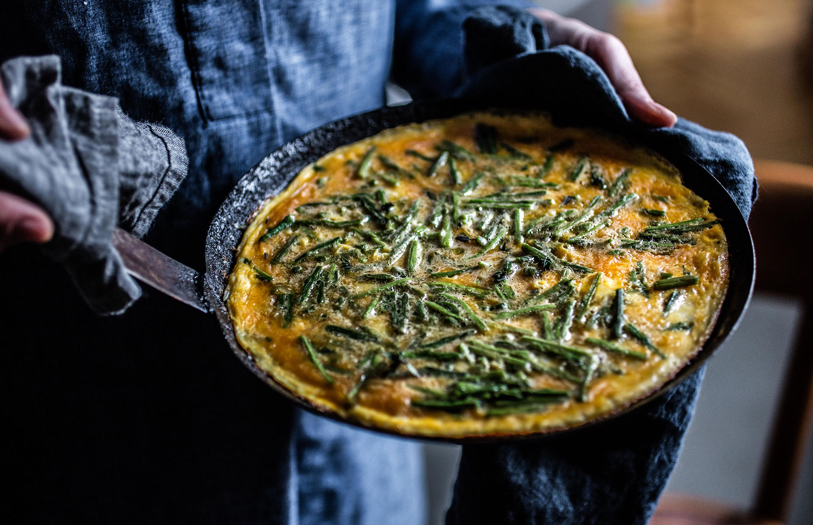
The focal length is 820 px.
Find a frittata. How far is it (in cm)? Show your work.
Pixel: (478, 279)
Opposite edges: (226, 291), (726, 263)
Size in the image = √((726 - 226)² + (291 - 263)²) = 501 px
Physical size ≈ 25.2 cm
Depth = focal length · physical size / size in the image = 820 · 25.2 / 501 = 41.2 cm
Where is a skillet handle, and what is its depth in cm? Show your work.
Pixel: (160, 270)
Opposite edges: (113, 238), (211, 310)
Size in the image = √((211 - 113)² + (310 - 238)²) = 122 px
Physical size ≈ 5.6 cm
Depth = focal length · physical size / size in the image = 820 · 5.6 / 122 = 37.6 cm
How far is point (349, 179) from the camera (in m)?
0.485
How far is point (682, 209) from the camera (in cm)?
43.2
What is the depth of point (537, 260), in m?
0.419
